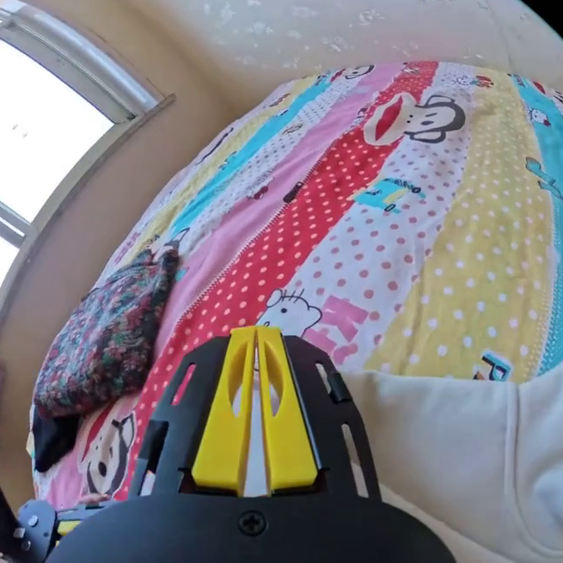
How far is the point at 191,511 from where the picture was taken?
0.03 m

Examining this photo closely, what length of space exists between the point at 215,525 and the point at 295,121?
575 mm

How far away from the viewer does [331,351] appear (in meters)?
0.15

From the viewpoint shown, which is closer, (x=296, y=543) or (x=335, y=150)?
(x=296, y=543)

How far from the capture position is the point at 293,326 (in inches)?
6.86

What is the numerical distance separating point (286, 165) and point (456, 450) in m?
0.38

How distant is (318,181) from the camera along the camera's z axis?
28.2 cm

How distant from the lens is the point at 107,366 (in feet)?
0.74

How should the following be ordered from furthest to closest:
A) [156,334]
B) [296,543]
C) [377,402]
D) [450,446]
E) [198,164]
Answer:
[198,164] > [156,334] > [377,402] > [450,446] > [296,543]

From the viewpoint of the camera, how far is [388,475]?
8.6cm

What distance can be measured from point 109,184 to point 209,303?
0.92m

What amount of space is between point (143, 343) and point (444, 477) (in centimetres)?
29.7

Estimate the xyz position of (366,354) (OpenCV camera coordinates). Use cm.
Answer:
(5.2, 4.2, 13.7)

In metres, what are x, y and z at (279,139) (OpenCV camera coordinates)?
(0.003, -0.274, 0.435)

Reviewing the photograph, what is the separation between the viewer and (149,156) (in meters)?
0.87

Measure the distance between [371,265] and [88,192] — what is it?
3.435ft

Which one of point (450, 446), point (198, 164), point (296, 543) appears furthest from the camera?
point (198, 164)

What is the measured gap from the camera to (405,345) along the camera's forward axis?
0.425ft

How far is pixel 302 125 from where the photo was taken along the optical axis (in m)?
0.42

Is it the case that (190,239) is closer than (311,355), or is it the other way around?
(311,355)

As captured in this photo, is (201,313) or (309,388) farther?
(201,313)

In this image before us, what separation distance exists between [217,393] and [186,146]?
116.1cm

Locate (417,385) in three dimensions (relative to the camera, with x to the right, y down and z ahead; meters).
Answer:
(0.072, 0.049, 0.107)
